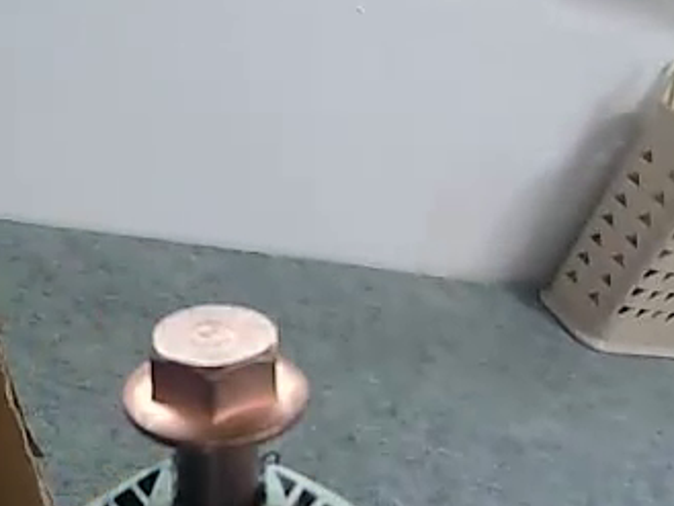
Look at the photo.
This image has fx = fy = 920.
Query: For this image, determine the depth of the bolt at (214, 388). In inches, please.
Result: 4.0 in
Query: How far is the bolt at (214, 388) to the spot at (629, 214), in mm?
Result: 616 mm
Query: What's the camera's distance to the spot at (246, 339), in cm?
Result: 10.8 cm
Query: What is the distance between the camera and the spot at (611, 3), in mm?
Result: 604 mm
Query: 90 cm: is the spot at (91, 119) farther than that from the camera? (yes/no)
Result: no
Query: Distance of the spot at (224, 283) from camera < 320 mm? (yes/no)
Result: no
